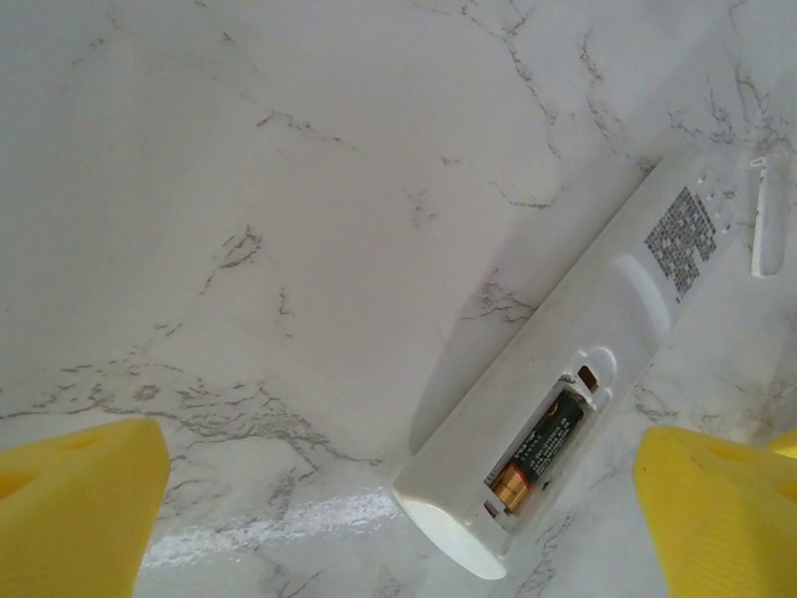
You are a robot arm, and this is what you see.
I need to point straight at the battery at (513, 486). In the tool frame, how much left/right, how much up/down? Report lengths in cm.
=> It's 3.5 centimetres right and 5.5 centimetres down in the gripper's frame.
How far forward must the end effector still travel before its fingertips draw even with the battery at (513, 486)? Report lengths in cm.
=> That'd be 3.6 centimetres.
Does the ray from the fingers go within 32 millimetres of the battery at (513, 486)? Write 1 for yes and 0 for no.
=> 0
